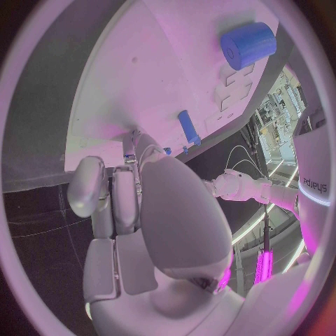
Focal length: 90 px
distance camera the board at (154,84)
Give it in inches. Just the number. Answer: 3.3
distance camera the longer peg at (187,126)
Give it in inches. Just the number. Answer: 4.8
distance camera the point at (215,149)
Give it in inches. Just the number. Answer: 27.5
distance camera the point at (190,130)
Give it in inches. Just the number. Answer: 4.8
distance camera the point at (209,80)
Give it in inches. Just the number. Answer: 3.9
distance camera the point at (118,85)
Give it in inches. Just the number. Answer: 2.7
